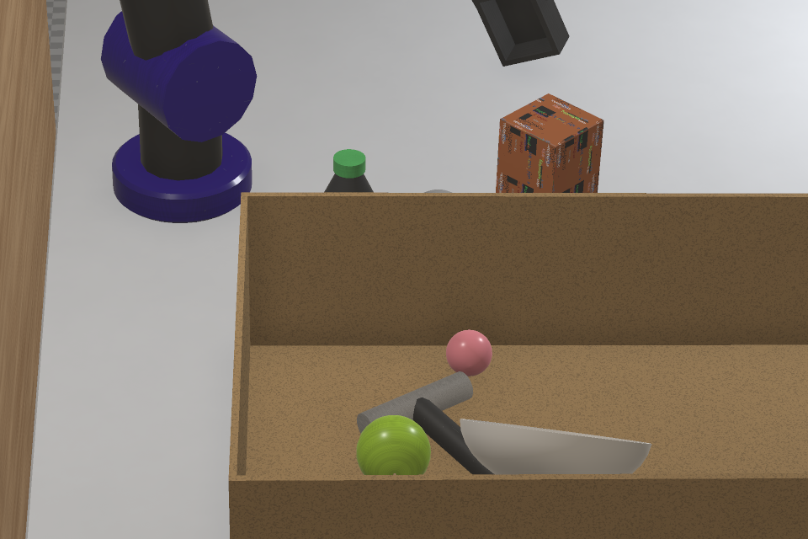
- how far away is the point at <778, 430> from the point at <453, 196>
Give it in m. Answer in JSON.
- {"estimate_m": 0.36}
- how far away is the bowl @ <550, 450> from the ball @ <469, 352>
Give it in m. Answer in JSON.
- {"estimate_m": 0.25}
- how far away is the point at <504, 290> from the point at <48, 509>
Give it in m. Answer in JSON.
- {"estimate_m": 0.47}
